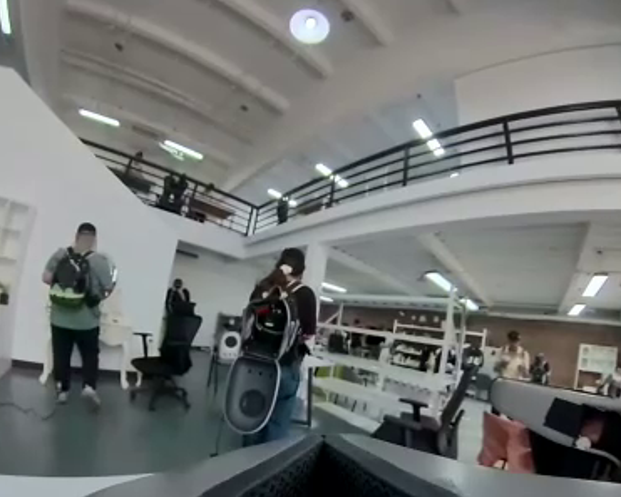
Depth ordering question: point (407, 215) in front of point (141, 122) relative to the camera? Answer yes or no. Yes.
Estimate depth: point (501, 235). Use feet. 10.3
From this vantage point, how far off is point (354, 238) in feet? 11.4
